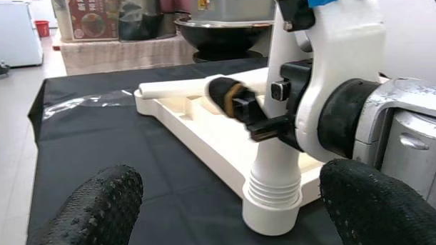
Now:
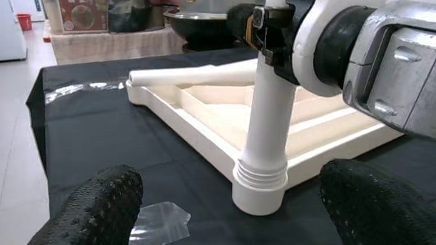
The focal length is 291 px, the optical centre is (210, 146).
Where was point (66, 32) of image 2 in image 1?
[75, 40]
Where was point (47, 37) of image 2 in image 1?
[57, 45]
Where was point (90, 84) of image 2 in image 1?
[92, 98]
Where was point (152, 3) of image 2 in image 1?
[163, 10]
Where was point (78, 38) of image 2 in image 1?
[87, 46]
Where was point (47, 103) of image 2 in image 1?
[45, 119]
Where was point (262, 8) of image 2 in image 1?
moved
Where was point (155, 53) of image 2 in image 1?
[165, 62]
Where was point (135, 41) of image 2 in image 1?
[145, 49]
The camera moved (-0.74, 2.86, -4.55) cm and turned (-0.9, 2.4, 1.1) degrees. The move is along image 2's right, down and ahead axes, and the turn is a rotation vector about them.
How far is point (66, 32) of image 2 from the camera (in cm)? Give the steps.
Same point in image 1: (75, 40)
Lens distortion: small
With the camera's turn undone = (75, 40) rotated by (0.9, -2.4, -1.1) degrees = (57, 35)
Parallax in x = 57 - 66 = -9 px, too small to triangulate
Depth by eye ~ 107.5 cm
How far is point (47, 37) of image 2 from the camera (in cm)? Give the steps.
Same point in image 1: (57, 45)
Lens distortion: small
With the camera's turn undone = (57, 45) rotated by (0.9, -2.4, -1.1) degrees = (38, 41)
Parallax in x = 38 - 47 = -9 px, too small to triangulate
Depth by eye ~ 104.2 cm
